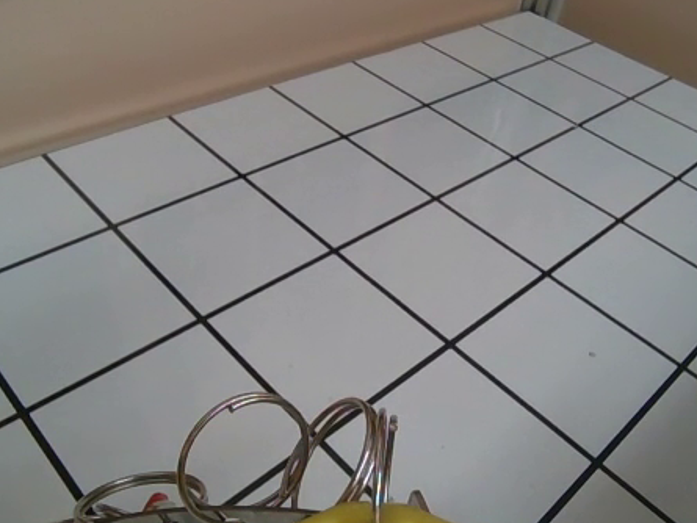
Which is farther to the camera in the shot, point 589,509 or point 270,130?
point 270,130

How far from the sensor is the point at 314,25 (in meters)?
0.611

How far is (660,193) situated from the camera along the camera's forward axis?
0.499 m

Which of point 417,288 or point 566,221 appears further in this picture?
point 566,221

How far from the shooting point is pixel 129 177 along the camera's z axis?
440 millimetres

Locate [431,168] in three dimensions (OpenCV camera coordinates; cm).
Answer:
(6.5, -7.2, 49.0)

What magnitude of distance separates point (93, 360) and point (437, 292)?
0.201 meters

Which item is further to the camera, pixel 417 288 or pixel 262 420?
pixel 417 288

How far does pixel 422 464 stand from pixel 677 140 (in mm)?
441

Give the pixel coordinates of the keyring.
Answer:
(381,454)

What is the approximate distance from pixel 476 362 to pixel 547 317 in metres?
0.065

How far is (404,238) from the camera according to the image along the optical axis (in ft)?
1.380

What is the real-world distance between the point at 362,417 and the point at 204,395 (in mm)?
81

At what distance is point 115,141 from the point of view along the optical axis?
0.470 metres

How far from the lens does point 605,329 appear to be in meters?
0.375

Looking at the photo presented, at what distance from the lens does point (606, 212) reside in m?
0.471

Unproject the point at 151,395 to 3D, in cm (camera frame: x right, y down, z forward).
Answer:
(-9.8, 6.7, 30.8)

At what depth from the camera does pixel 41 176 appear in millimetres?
430
